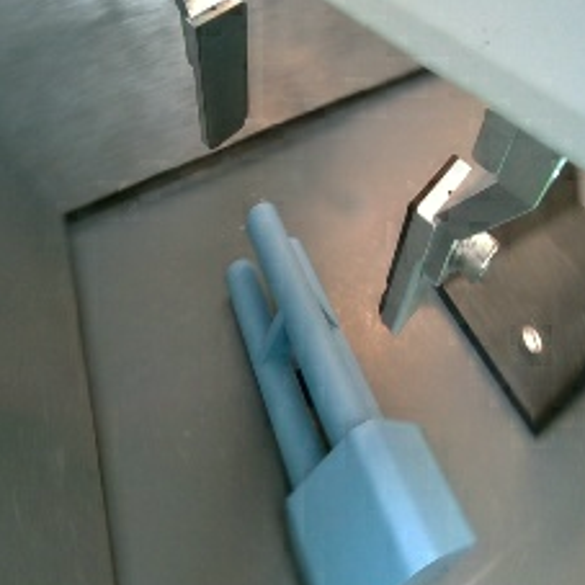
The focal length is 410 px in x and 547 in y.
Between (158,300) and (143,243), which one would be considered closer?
(158,300)

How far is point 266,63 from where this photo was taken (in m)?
0.303

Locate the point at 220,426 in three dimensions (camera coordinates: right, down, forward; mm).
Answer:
(-38, 53, 212)

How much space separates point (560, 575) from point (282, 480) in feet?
0.419

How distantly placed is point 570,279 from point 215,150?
24.1 centimetres

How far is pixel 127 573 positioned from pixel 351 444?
0.375ft

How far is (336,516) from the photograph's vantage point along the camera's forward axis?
0.148 m

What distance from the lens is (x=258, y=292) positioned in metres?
0.228

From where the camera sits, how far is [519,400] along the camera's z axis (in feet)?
0.707

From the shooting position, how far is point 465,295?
244mm

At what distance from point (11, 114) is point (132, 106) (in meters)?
0.075

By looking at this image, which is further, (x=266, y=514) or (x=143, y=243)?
(x=143, y=243)

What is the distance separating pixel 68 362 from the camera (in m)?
0.209

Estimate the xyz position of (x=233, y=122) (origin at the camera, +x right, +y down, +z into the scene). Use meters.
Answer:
(-0.024, -0.052, 0.163)

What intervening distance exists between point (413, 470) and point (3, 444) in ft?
0.547

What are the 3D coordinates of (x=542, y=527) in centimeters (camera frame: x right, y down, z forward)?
(11.7, 8.2, 19.3)

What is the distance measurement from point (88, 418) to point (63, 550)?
0.171 feet

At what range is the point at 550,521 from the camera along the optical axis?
0.638 feet

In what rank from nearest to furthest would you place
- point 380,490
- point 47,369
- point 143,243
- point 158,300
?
1. point 380,490
2. point 47,369
3. point 158,300
4. point 143,243

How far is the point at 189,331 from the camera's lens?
0.779 feet

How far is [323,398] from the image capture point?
16.8cm

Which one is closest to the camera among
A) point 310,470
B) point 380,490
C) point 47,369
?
point 380,490
